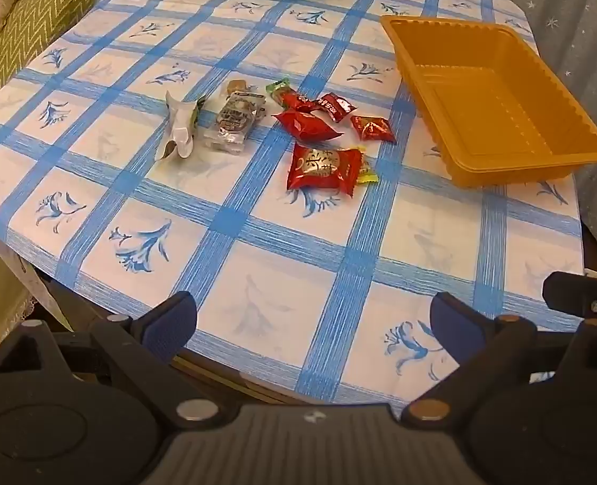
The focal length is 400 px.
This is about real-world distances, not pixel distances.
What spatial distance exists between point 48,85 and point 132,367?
56.0 centimetres

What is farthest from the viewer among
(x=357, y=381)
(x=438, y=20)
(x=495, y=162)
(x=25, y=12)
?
(x=25, y=12)

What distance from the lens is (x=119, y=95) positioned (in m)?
0.44

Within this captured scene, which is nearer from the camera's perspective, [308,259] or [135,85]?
[308,259]

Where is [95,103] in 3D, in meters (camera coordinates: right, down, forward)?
(-0.261, -0.170, 0.435)

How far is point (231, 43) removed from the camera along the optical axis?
51.1cm

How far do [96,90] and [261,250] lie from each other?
1.093 feet

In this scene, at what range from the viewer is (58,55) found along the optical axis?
1.626 ft

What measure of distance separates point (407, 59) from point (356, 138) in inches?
4.21

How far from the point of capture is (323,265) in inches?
12.91

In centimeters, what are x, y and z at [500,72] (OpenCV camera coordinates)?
(29.3, -24.0, 48.1)

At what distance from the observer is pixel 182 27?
535 millimetres

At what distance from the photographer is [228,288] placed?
0.31 m

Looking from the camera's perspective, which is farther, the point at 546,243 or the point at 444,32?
the point at 444,32

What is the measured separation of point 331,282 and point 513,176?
21.6 cm

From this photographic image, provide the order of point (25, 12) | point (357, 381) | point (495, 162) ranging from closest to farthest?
point (357, 381)
point (495, 162)
point (25, 12)

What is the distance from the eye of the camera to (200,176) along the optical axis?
14.78 inches

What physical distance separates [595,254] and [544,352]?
60.81 inches

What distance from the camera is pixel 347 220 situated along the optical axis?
1.159 feet

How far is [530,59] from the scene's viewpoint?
0.42 metres

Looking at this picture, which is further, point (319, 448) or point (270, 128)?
point (270, 128)

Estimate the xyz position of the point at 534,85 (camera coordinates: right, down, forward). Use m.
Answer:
(0.310, -0.198, 0.422)

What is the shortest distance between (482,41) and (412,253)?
0.36 metres
